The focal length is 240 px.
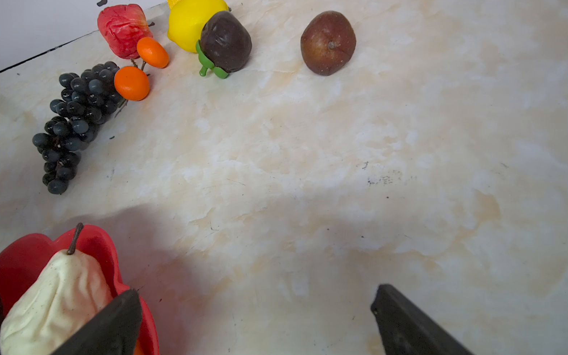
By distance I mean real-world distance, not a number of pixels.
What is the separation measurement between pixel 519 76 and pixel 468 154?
8.1 cm

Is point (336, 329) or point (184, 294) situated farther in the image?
point (184, 294)

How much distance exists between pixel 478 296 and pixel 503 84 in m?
0.158

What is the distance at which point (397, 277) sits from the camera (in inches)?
6.93

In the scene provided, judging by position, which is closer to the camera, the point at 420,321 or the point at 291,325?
the point at 420,321

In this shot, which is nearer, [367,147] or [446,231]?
[446,231]

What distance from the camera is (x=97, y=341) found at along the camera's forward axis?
69mm

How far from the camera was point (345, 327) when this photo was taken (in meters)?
0.171

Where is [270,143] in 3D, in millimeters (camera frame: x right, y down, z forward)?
(-15, -32, 242)

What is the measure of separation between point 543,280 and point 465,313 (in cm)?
4.6

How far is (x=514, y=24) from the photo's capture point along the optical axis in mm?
235

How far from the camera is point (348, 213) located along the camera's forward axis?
0.199 metres

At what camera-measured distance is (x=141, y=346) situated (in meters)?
0.150

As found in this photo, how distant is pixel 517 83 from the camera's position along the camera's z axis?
0.212 metres

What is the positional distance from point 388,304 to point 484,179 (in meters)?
0.146

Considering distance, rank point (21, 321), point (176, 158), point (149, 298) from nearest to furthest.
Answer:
point (21, 321), point (149, 298), point (176, 158)

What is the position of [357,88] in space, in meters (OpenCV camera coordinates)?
(0.070, -0.083, 0.245)

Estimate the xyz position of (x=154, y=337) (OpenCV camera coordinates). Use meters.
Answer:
(-0.077, 0.087, 0.139)

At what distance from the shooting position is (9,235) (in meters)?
0.272

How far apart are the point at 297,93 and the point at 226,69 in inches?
3.64

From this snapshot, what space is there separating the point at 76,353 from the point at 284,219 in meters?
0.157

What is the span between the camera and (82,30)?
18.98 inches

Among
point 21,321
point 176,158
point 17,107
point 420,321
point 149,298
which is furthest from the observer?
point 17,107
